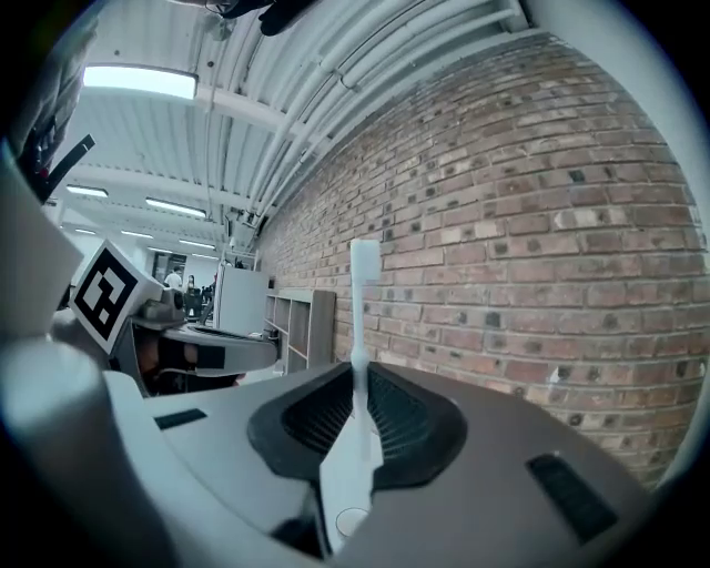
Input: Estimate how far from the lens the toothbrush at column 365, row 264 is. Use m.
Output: 0.106 m
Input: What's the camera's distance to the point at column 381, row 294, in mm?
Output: 623 mm
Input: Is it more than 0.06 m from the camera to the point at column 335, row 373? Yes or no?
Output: Yes
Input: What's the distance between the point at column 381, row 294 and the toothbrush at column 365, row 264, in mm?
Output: 526 mm
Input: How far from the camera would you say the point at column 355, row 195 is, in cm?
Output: 82.7 cm
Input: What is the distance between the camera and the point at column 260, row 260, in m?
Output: 2.682 m
